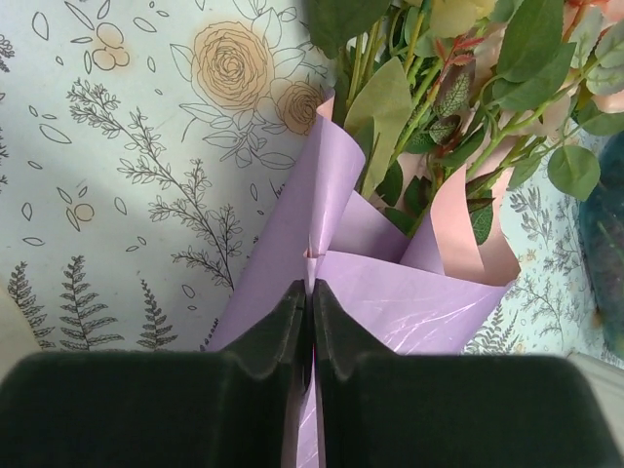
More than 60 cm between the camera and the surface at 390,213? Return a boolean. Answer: false
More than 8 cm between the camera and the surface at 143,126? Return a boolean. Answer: true
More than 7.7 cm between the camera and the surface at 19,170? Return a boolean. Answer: true
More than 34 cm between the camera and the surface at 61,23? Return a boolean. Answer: false
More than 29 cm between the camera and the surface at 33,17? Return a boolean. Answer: false
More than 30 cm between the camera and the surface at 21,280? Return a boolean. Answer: false
